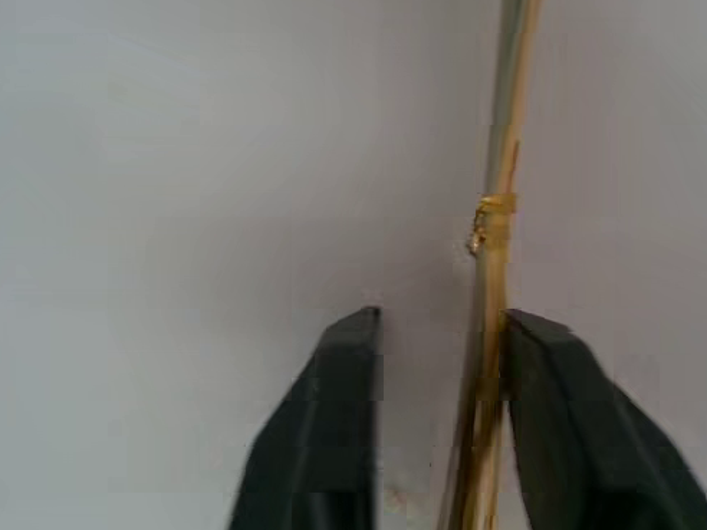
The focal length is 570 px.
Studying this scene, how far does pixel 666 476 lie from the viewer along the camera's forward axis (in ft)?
0.201

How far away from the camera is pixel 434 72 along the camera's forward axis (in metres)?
0.109

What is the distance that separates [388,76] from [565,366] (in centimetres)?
6.6

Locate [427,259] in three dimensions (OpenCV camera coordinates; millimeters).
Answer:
(14, -1, 108)

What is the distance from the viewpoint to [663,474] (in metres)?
0.061

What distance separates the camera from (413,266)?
0.356ft

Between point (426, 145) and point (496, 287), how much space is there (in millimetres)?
33

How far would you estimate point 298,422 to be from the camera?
2.67 inches

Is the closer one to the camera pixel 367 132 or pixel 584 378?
pixel 584 378

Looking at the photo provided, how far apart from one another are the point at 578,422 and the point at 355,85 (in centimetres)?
7.6

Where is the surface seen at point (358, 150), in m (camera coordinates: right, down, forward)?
(0.001, -0.022, 0.111)

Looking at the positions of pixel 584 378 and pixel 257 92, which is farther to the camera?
pixel 257 92

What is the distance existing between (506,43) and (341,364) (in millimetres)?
56

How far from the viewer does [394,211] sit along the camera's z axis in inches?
4.30

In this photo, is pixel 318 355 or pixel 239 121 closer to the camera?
pixel 318 355

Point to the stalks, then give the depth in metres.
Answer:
[497,302], 0.092 metres

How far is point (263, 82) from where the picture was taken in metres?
0.113

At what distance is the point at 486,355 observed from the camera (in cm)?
9.1
